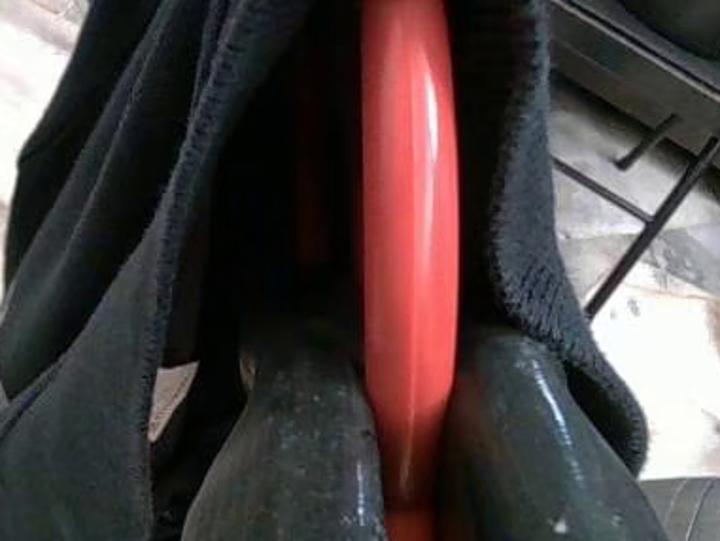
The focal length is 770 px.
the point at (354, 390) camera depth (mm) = 70
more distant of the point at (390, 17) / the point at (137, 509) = point at (137, 509)
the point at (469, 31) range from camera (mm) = 71
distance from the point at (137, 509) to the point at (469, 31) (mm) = 70
